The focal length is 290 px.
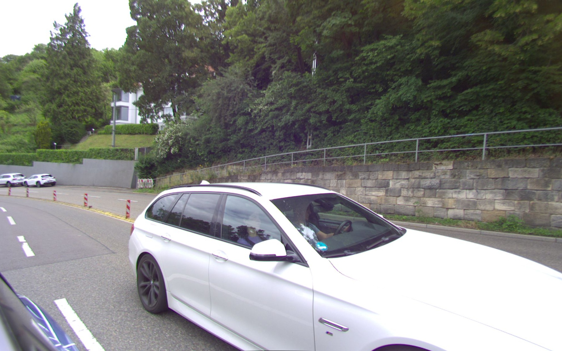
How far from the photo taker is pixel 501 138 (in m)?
9.75

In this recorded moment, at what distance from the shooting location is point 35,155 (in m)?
40.9

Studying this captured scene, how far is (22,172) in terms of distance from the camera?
41005 mm

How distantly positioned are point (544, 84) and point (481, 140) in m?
2.51

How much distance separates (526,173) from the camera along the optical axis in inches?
320

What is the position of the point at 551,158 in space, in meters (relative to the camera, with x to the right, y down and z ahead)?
(7.36, -0.41, 7.83)

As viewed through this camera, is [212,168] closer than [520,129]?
No

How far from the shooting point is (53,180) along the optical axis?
3654 centimetres

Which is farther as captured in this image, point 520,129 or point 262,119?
point 262,119

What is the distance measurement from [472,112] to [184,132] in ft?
65.1

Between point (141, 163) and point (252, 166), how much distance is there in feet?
49.3

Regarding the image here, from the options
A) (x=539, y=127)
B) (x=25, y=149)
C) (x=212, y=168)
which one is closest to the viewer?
(x=539, y=127)

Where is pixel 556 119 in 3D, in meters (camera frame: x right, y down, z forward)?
(8.63, -1.65, 9.00)

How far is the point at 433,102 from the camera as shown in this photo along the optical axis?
11129mm

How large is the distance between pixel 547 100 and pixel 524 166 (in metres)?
3.50

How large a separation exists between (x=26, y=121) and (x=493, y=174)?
263 feet

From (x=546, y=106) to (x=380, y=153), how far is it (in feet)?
17.8

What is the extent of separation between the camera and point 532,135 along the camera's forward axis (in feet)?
30.4

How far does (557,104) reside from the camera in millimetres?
9607

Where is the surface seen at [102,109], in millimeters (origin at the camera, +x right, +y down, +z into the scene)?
(-31997, -11593, 53545)

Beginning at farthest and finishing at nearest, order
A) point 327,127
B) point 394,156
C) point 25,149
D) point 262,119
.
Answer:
point 25,149 → point 262,119 → point 327,127 → point 394,156

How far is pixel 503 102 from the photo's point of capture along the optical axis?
9727 millimetres
